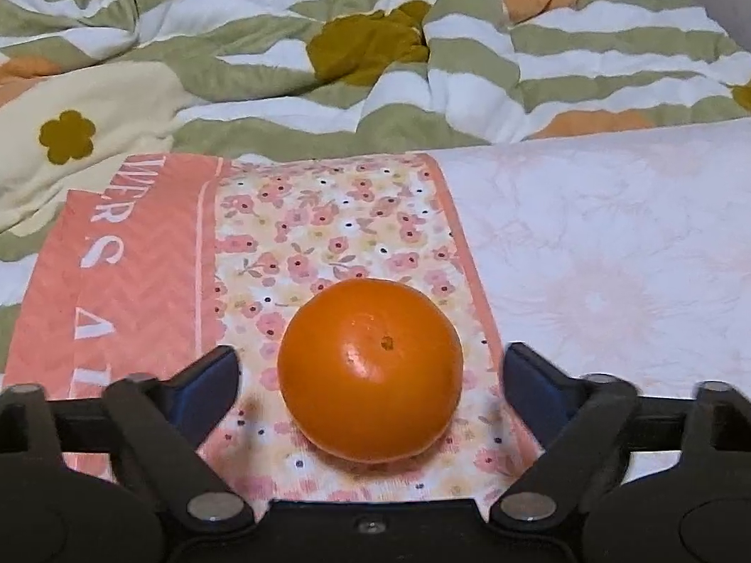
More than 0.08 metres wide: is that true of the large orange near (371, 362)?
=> No.
